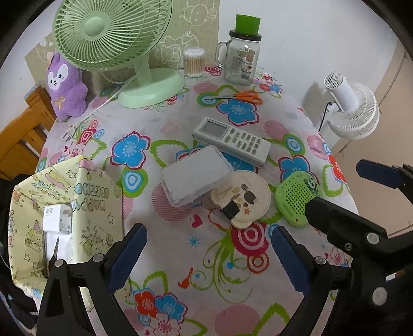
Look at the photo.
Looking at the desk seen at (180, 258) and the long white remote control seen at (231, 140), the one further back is the long white remote control.
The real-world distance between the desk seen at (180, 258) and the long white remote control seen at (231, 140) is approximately 18.0 cm.
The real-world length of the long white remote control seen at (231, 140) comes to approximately 12.0 cm.
